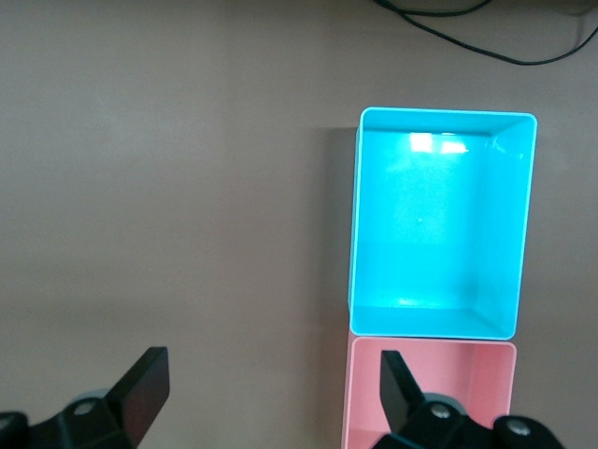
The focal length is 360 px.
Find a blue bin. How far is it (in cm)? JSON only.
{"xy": [443, 177], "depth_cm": 59.4}
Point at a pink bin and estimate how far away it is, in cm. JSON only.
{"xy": [472, 371], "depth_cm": 62.3}
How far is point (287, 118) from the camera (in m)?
0.58
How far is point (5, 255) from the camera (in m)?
0.61
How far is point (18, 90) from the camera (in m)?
0.58
